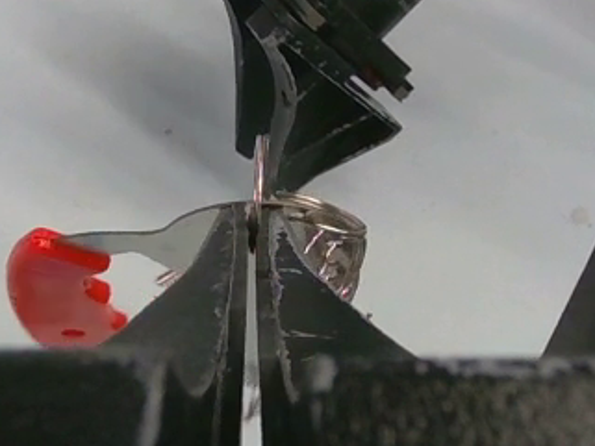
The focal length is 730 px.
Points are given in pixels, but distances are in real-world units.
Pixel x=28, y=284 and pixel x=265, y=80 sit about 219 millimetres from each other.
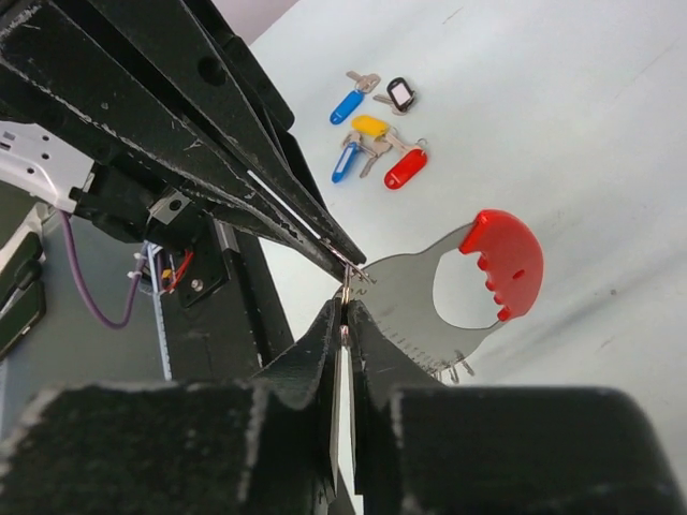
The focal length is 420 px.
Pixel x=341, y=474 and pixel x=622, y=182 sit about 319 millimetres from each other.
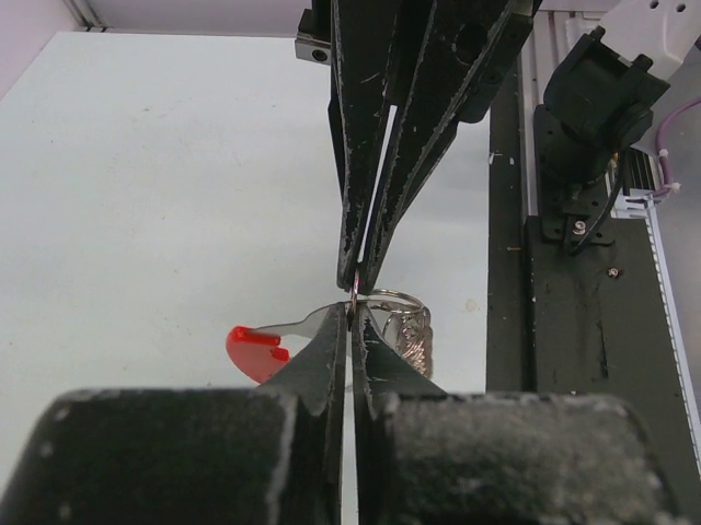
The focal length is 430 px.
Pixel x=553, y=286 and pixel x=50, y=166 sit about 618 millimetres from each other.
